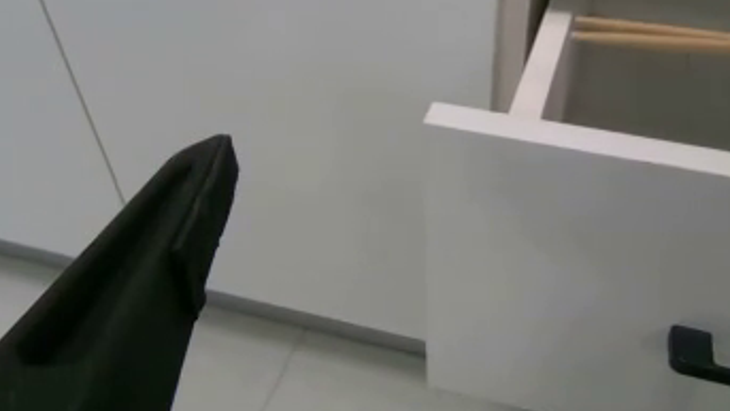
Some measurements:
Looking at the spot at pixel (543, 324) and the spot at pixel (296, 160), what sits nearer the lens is the spot at pixel (543, 324).
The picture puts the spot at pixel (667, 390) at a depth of 0.377 m.
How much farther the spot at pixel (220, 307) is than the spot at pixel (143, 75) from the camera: 0.264 m.
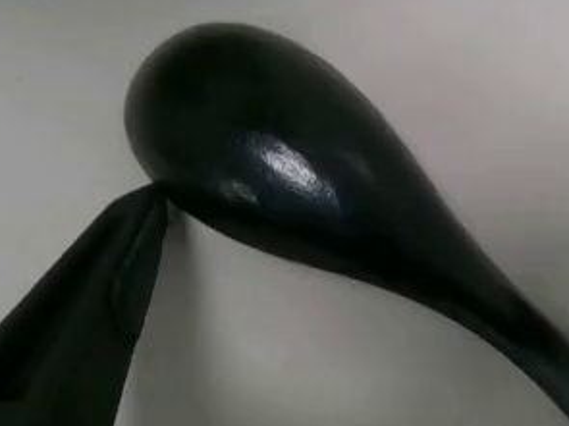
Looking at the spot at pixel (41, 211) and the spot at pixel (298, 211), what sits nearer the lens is the spot at pixel (298, 211).
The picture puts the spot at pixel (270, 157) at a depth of 0.107 m.
